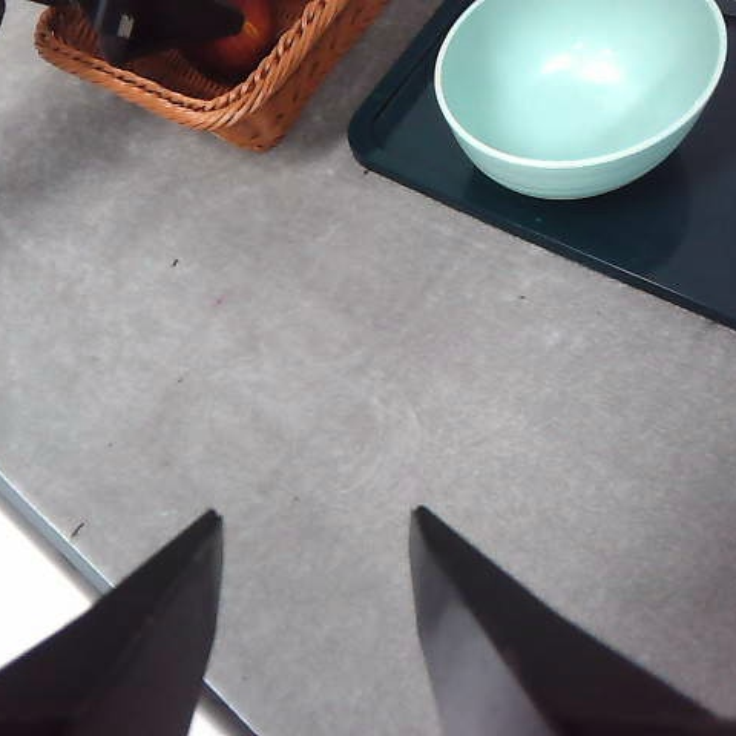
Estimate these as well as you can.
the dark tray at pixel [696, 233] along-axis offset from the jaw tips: 208mm
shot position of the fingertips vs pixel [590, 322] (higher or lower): lower
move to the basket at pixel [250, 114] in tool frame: left: 32mm, up: 64mm, forward: 276mm
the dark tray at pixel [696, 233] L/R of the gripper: right
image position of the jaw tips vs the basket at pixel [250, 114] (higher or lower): lower
